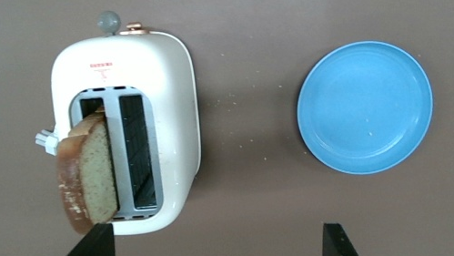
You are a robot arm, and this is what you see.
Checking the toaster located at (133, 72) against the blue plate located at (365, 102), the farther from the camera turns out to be the blue plate.
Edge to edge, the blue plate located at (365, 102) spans twenty centimetres.
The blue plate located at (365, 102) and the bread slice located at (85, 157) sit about thirty-nine centimetres from each other.
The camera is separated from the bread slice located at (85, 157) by thirty-two centimetres.
